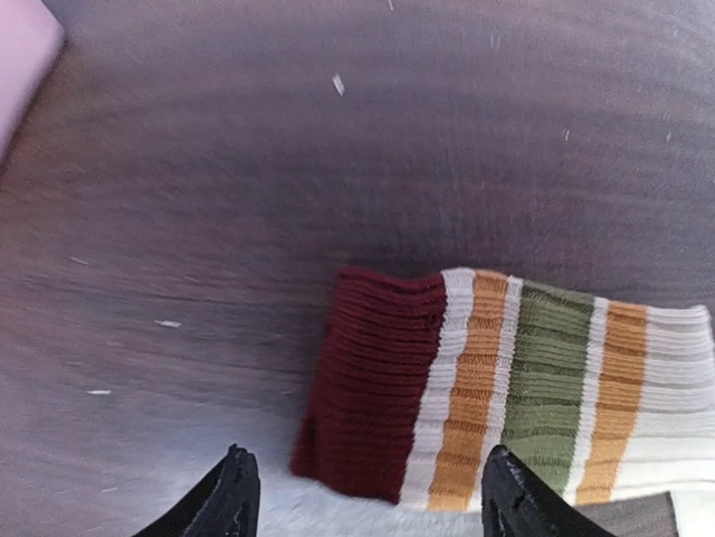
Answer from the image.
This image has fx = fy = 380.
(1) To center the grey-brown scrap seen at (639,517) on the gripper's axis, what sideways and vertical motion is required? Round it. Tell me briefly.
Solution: Approximately 0.13 m right and 0.07 m down.
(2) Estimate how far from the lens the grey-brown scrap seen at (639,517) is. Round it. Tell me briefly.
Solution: About 0.12 m from the camera.
